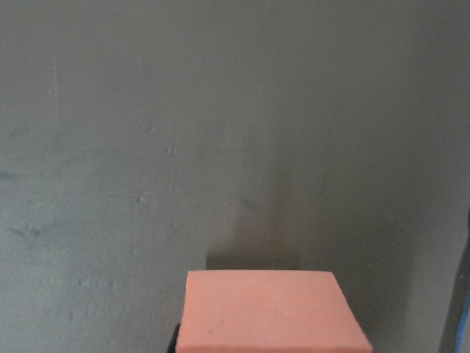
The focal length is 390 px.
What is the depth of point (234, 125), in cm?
16.9
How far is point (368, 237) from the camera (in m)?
0.181
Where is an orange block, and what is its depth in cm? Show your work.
Location: (268, 336)
Endpoints: (179, 336), (364, 336)
Size in the image = 364 − 179 = 185 px
Physical size ≈ 5.9 cm
Distance = focal length × physical size / size in the image = 390 × 5.9 / 185 = 12.4 cm
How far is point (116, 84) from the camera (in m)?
0.165
